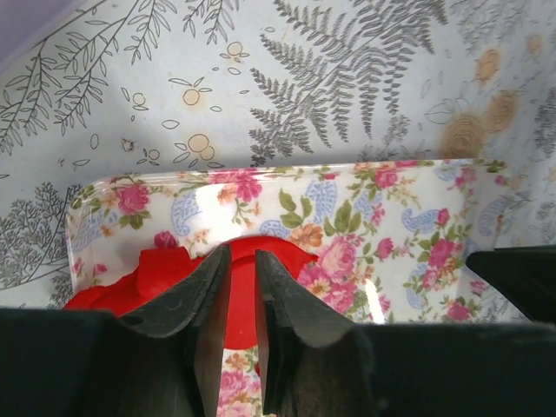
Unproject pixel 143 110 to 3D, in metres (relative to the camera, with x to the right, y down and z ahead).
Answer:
(-0.067, -0.049, 0.182)

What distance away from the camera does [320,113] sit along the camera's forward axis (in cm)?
22.6

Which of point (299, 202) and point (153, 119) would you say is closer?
point (153, 119)

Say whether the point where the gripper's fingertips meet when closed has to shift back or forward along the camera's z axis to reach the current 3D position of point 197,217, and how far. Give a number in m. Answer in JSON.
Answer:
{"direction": "forward", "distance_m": 0.061}

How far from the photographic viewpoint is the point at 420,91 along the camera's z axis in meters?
0.253

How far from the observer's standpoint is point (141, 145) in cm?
18.7

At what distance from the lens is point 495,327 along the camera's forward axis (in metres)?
0.035

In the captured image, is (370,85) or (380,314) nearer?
(370,85)

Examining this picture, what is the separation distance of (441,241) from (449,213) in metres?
0.022

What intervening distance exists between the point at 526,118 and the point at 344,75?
0.564 feet

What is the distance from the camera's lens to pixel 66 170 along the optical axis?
17.4cm

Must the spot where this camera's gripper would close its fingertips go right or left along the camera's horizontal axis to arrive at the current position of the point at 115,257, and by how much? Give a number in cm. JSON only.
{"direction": "left", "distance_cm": 7.3}

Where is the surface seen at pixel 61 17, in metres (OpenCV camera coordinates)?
(-0.095, -0.084, 0.156)

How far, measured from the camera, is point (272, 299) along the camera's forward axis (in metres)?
0.093

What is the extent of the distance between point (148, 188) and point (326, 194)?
0.109 m

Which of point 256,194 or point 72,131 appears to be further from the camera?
point 256,194

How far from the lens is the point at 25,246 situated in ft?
0.577

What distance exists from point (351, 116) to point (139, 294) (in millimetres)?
162

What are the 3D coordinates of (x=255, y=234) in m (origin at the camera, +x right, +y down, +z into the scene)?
(-0.014, 0.016, 0.227)

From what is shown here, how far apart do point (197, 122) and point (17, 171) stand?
3.55 inches

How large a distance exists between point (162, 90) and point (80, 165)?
5.5 centimetres

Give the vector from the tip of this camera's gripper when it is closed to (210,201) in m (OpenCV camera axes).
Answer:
(-0.023, -0.024, 0.062)

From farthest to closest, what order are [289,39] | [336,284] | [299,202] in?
[336,284], [299,202], [289,39]

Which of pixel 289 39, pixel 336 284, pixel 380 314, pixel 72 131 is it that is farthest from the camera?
pixel 380 314

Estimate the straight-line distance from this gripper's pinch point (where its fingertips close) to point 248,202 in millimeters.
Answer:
75

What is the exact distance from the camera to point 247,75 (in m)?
0.200

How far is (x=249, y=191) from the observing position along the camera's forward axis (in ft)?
0.715
